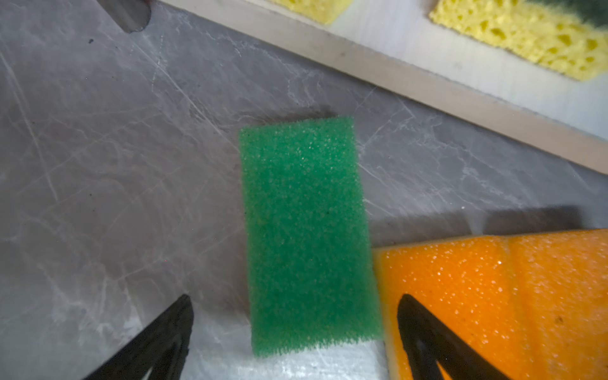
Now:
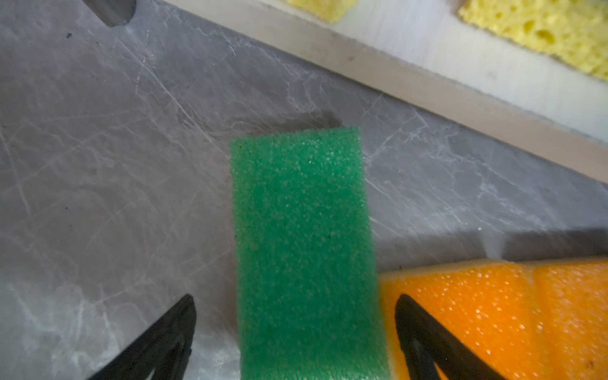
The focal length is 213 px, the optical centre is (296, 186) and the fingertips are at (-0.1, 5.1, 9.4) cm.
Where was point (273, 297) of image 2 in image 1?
[279, 265]
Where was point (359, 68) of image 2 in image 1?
[350, 62]
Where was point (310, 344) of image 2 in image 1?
[313, 306]
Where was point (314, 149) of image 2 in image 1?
[313, 137]
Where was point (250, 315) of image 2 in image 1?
[259, 282]
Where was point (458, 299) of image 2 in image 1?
[445, 266]
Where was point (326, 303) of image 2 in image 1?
[326, 270]
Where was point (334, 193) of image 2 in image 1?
[332, 175]
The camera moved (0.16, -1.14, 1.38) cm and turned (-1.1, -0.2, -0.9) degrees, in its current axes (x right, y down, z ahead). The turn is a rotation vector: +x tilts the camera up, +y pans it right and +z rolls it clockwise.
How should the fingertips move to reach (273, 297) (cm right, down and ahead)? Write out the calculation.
Match in image 1: (279, 265)
Lens distortion: small
With the camera's turn undone = (279, 265) rotated by (1.1, 0.2, 0.9) degrees = (279, 260)
Parallax in y = 260 − 297 = -37 px
Pixels from centre = 260 − 186 = 74 px
Depth = (focal length × move down − pixels from centre × move ahead) ÷ parallax = (213 × (-1.14) − 74 × 1.38) ÷ (-37) = (-242.82 − 102.12) ÷ (-37) = -344.94 ÷ (-37) = 9.3 cm
Right of the camera ≈ -1.0 cm
Down from the camera ≈ 4.5 cm
From the fingertips = (right, down, depth) − fingertips = (-1.0, 4.5, 9.3) − (-0.1, 5.1, 9.4) = (-0.9, -0.6, -0.1) cm
Between the fingers? yes
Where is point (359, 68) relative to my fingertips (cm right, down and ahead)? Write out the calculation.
Match in image 1: (350, 62)
Lens distortion: small, but non-square pixels can throw off triangulation
Depth ≈ 7.5 cm
Right of the camera ≈ 2.2 cm
Down from the camera ≈ -3.9 cm
From the fingertips = (right, down, depth) − fingertips = (2.2, -3.9, 7.5) − (-0.1, 5.1, 9.4) = (2.3, -9.0, -1.9) cm
Between the fingers? no
